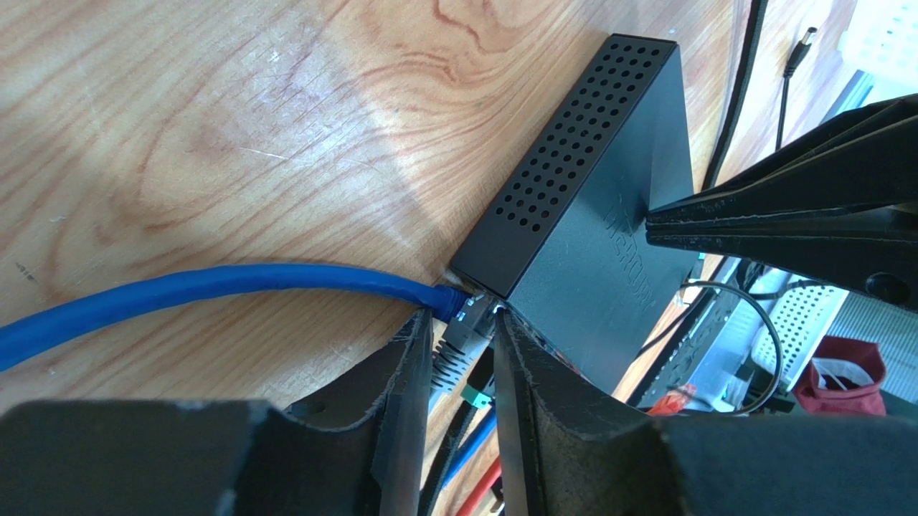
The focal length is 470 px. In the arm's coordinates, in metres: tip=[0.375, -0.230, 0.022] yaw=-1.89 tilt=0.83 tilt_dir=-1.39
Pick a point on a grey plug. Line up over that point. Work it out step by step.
Grey plug: pixel (450, 360)
Going straight down, the gripper lands at: (463, 321)
Error right in the picture ≈ -0.007 m
Error up in the picture ≈ -0.010 m
Picture right, in the arm's axes = (cos(yaw), sin(yaw)) = (cos(-1.89), sin(-1.89)) = (-0.314, -0.949)
Picture up, in the arm's axes = (-sin(yaw), cos(yaw)) = (0.949, -0.314)
Move = error right × picture right + error up × picture up = -0.007 × (-0.314, -0.949) + (-0.010) × (0.949, -0.314) = (-0.007, 0.010) m
New position = tip + move = (0.375, -0.230) + (-0.007, 0.010) = (0.368, -0.220) m
Length of the move = √((-0.007)² + 0.010²) = 0.012 m
Lined up before moving (within 0.02 m)? 0.012 < 0.02, so yes
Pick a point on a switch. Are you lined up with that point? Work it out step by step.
Switch: pixel (604, 216)
Going straight down, the gripper lands at: (463, 321)
Error right in the picture ≈ 0.053 m
Error up in the picture ≈ 0.026 m
Picture right, in the arm's axes = (cos(yaw), sin(yaw)) = (cos(-1.89), sin(-1.89)) = (-0.314, -0.949)
Picture up, in the arm's axes = (-sin(yaw), cos(yaw)) = (0.949, -0.314)
Move = error right × picture right + error up × picture up = 0.053 × (-0.314, -0.949) + 0.026 × (0.949, -0.314) = (0.008, -0.058) m
New position = tip + move = (0.375, -0.230) + (0.008, -0.058) = (0.383, -0.288) m
Length of the move = √(0.008² + (-0.058)²) = 0.059 m
Lined up (within 0.02 m)? 0.059 ≥ 0.02, so no
